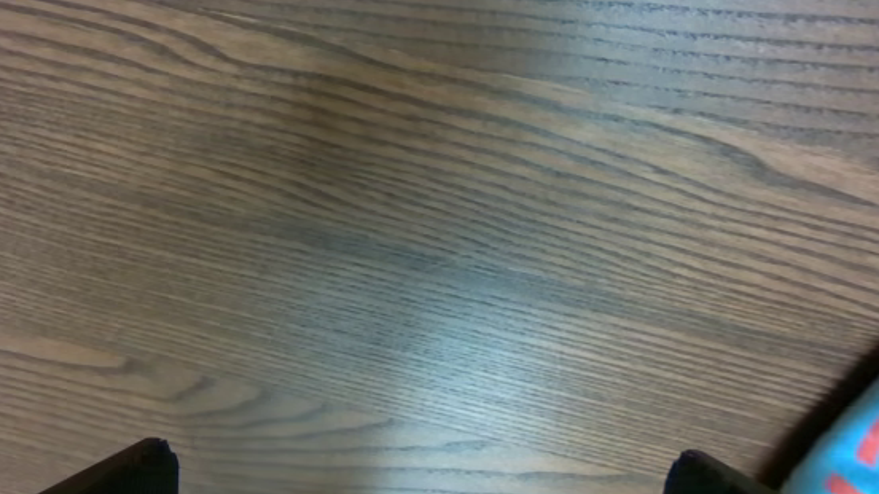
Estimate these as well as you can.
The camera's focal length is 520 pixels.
What's the left/right, up/down, in/out move that gets the jaws onto the cloth at pixel x=860, y=482 in inches?
Answer: Right by 7.4 inches, down by 3.9 inches and forward by 3.5 inches
